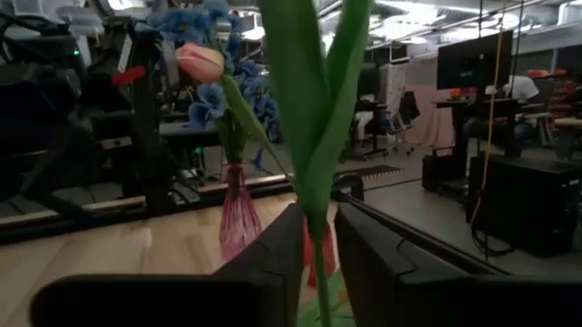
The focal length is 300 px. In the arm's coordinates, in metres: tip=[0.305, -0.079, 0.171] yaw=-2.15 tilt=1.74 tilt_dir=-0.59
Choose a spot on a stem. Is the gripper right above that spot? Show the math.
Stem: at (317, 238)
Spot straight below the gripper: (321, 214)
Offset right in the image ≈ -0.002 m
Offset up in the image ≈ 0.000 m
Image right, in the arm's axes = (cos(yaw), sin(yaw)) = (cos(-2.15), sin(-2.15)) = (-0.547, -0.837)
Image up, in the arm's axes = (-sin(yaw), cos(yaw)) = (0.837, -0.547)
Move = offset right · image right + offset up · image up = -0.002 · (-0.547, -0.837) + 0.000 · (0.837, -0.547) = (0.001, 0.002) m
Target = tip + move = (0.305, -0.079) + (0.001, 0.002) = (0.306, -0.077) m
Length of the move = √(0.001² + 0.002²) = 0.002 m
Lined up (within 0.02 m)? 0.002 < 0.02, so yes
